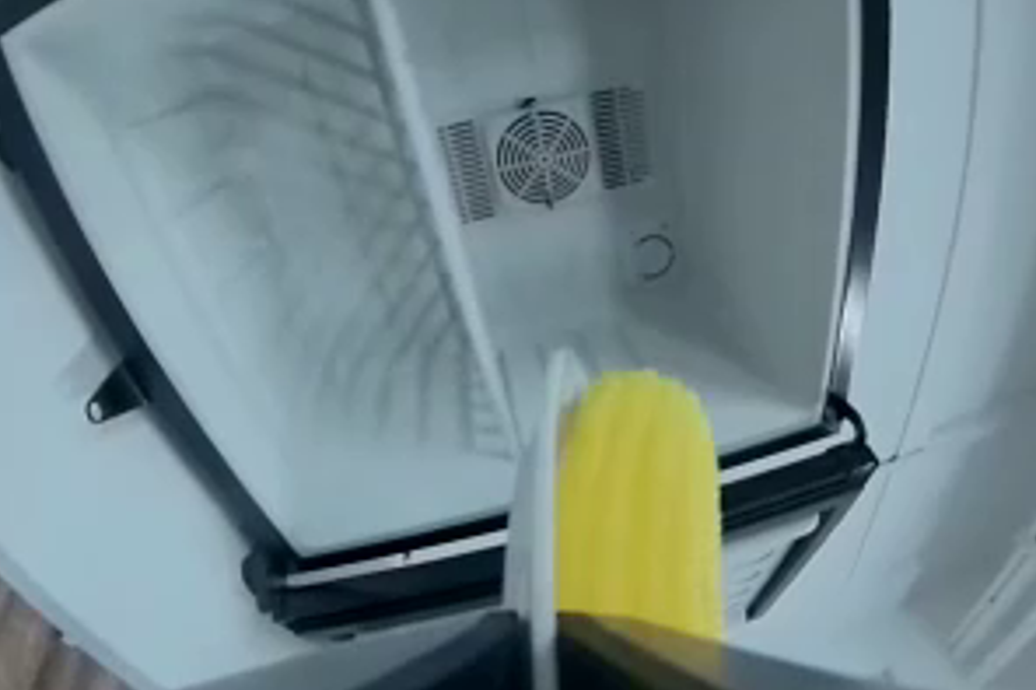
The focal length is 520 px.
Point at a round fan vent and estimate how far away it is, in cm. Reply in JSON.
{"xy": [540, 155], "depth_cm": 43.9}
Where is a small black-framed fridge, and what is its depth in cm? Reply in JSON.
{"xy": [309, 204], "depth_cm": 42.7}
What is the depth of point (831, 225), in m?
0.298
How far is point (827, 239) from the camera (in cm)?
30.7
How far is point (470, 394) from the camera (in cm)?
46.9
